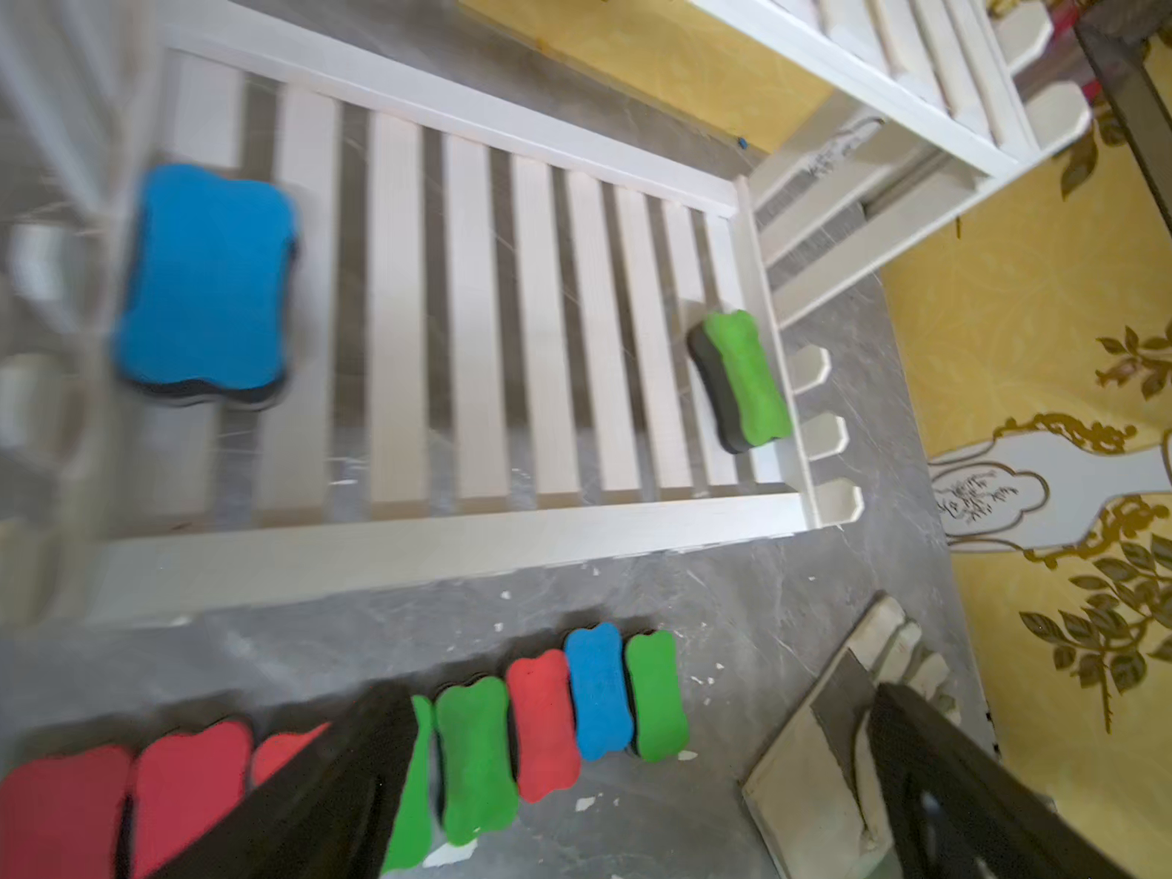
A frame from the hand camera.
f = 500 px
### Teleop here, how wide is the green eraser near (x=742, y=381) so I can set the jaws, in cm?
3.6 cm

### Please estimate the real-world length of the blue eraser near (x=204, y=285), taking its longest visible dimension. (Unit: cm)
7.0 cm

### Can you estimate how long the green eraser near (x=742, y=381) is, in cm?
6.9 cm

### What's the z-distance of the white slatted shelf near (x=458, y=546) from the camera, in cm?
17.5 cm

